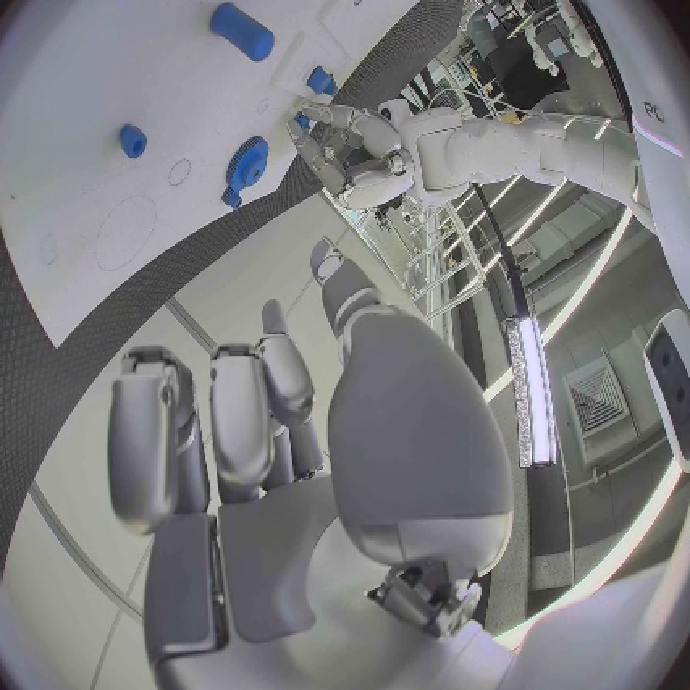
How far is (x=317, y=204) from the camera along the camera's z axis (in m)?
1.065

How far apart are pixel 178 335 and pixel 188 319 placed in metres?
0.085

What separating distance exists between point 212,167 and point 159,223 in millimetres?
71

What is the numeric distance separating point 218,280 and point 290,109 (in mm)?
1006

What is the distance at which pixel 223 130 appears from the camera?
14.3 centimetres

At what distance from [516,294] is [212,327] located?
4.246 feet

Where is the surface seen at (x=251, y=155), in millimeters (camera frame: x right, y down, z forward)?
(-104, -174, 198)

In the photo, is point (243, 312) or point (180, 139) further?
point (243, 312)

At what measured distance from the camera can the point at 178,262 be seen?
0.237 meters

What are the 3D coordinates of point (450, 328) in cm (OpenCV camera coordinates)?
(135.2, -16.7, 262.2)

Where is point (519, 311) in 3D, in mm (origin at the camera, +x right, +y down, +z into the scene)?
(516, -81, 523)

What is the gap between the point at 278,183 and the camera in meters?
0.362

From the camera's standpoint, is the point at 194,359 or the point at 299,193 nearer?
the point at 299,193

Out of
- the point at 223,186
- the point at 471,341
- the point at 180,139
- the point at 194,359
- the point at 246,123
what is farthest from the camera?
the point at 471,341

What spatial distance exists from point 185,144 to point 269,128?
0.119 metres

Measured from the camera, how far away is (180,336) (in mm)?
900

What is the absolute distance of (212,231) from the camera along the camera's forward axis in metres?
0.273

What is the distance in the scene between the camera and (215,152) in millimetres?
158

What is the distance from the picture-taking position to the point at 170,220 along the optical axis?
165 mm

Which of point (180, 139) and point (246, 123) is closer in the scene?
point (180, 139)

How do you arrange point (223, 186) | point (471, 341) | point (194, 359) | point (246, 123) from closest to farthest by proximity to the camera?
point (246, 123) < point (223, 186) < point (194, 359) < point (471, 341)

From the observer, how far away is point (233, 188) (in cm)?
21.5

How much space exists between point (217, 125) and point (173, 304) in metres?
1.076
